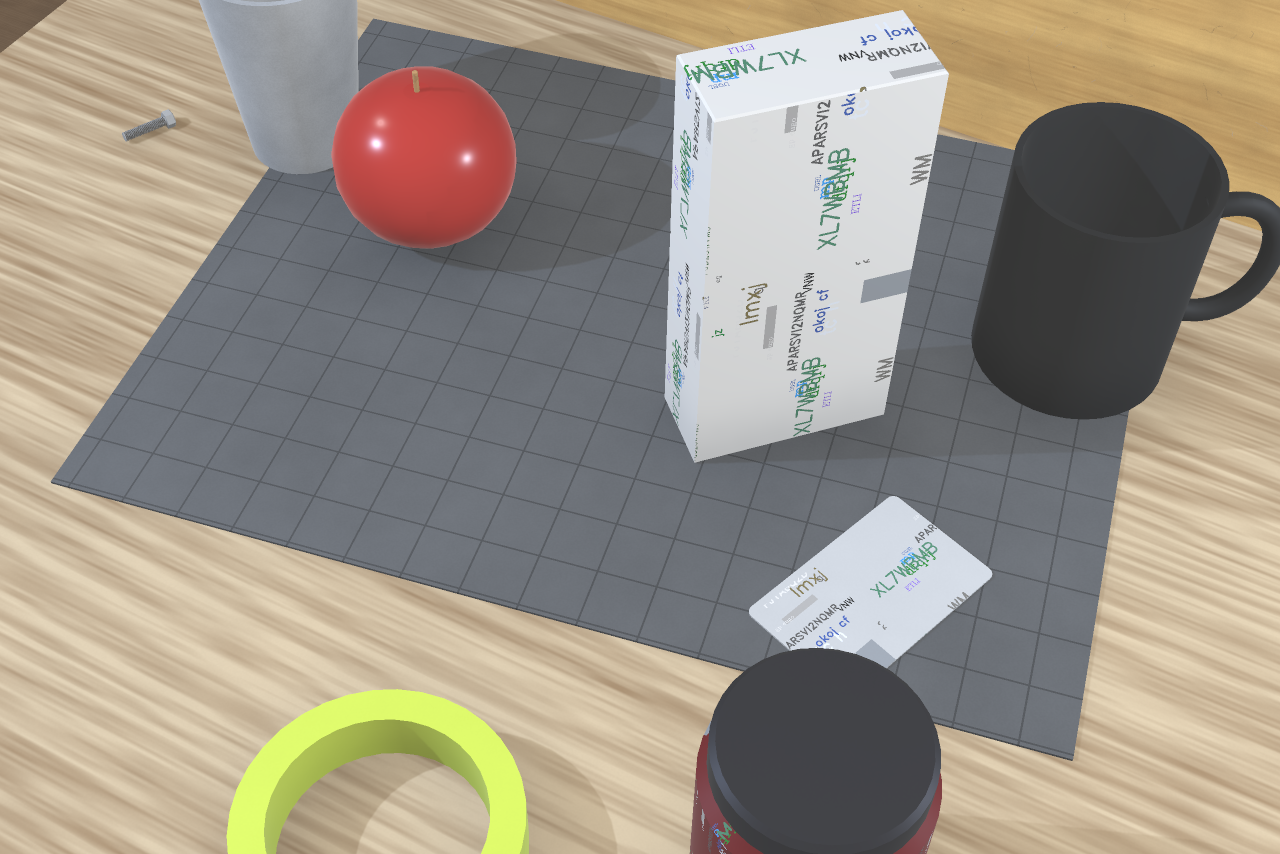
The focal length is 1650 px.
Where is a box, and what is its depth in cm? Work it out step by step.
Position in the image: (795, 227)
Endpoints: (670, 232), (916, 240)
Apparent span = sqrt((916 - 670)^2 + (240 - 232)^2) = 246 px
Actual span ≈ 9.3 cm
Distance = focal length * actual span / apparent span = 1650 * 9.3 / 246 = 62.4 cm
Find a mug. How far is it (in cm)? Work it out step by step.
Position in the image: (1096, 290)
Endpoints: (1096, 418), (1168, 116)
Apparent span = sqrt((1168 - 1096)^2 + (418 - 116)^2) = 310 px
Actual span ≈ 12.8 cm
Distance = focal length * actual span / apparent span = 1650 * 12.8 / 310 = 68.1 cm
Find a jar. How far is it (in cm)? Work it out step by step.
Position in the image: (817, 761)
Endpoints: (699, 751), (940, 751)
Apparent span = 940 - 699 = 241 px
Actual span ≈ 7.1 cm
Distance = focal length * actual span / apparent span = 1650 * 7.1 / 241 = 48.6 cm
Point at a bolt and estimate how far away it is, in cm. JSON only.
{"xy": [151, 125], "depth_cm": 81.7}
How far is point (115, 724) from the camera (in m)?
0.605
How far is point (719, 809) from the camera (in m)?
0.489
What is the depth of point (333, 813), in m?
0.583
